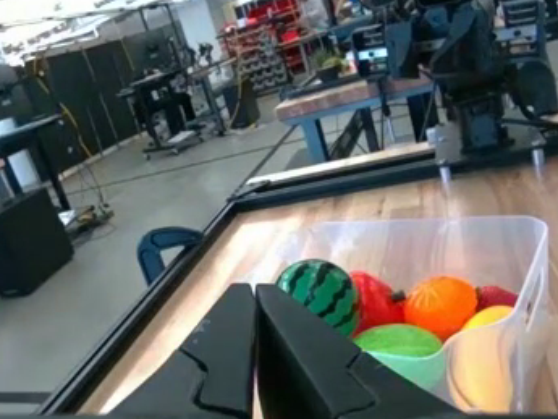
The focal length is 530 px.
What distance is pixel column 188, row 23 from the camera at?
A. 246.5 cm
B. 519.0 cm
B
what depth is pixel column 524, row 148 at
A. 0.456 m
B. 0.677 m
B
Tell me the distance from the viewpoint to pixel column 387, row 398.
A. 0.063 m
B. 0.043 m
A
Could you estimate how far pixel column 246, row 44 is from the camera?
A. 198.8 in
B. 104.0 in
A
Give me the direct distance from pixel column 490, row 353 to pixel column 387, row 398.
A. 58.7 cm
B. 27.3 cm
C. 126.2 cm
B
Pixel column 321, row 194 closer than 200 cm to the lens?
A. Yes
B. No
A
